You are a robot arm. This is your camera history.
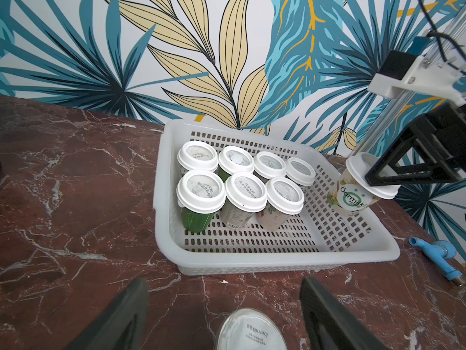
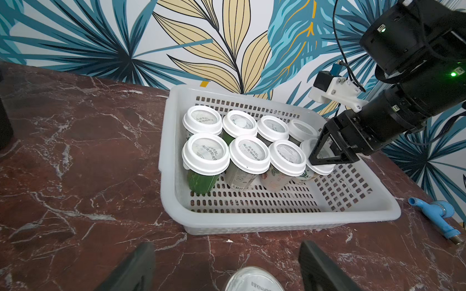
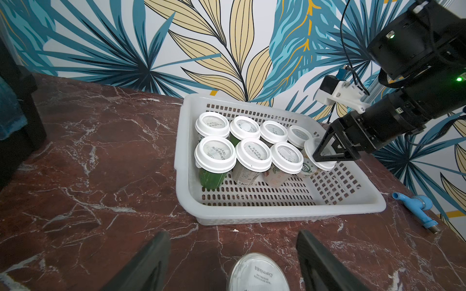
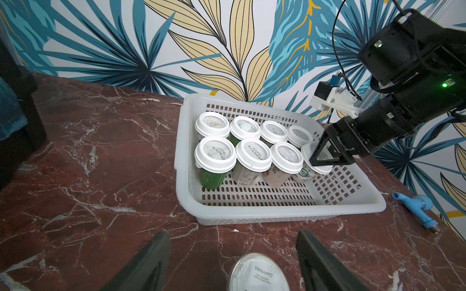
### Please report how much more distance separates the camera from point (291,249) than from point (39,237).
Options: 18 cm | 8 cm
8 cm

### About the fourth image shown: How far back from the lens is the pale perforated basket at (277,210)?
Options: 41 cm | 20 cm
20 cm

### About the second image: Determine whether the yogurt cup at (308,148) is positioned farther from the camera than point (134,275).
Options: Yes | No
Yes

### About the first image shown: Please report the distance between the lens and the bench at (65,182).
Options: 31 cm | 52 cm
31 cm

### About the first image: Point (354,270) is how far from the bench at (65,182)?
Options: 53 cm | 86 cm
53 cm

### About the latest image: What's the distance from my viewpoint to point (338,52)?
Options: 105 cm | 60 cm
60 cm

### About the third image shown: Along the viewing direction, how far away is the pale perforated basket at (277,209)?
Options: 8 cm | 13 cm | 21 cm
21 cm

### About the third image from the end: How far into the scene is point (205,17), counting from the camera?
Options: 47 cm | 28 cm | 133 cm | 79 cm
47 cm

